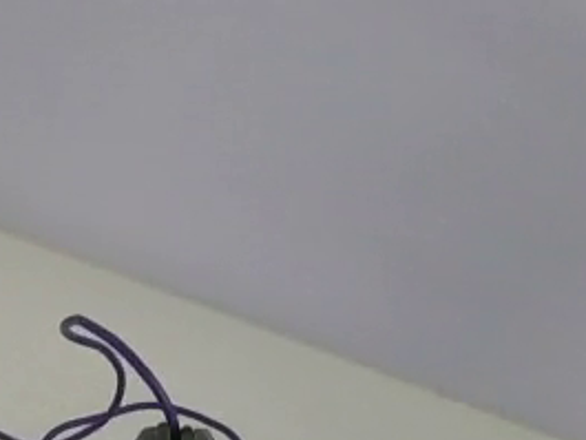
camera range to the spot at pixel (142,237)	81.8cm.
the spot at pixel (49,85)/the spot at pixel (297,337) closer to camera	The spot at pixel (49,85).
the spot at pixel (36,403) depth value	69.1cm.
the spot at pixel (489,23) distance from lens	69.0cm.
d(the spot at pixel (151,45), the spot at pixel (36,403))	30.3cm.
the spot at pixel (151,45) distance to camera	69.3cm.
